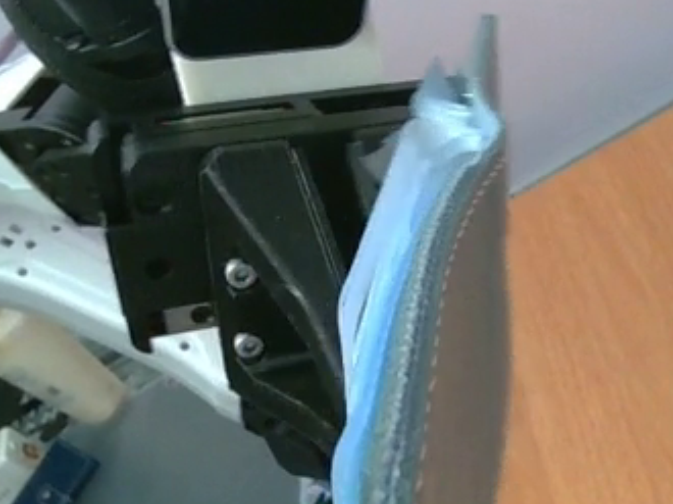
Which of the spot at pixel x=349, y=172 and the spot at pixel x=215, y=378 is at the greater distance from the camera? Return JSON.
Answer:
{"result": "spot at pixel x=215, y=378"}
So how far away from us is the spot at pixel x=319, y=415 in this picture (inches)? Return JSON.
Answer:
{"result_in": 6.6}
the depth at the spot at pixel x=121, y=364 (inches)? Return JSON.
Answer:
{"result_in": 35.9}
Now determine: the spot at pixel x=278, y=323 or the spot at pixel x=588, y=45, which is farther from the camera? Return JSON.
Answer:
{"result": "spot at pixel x=588, y=45"}
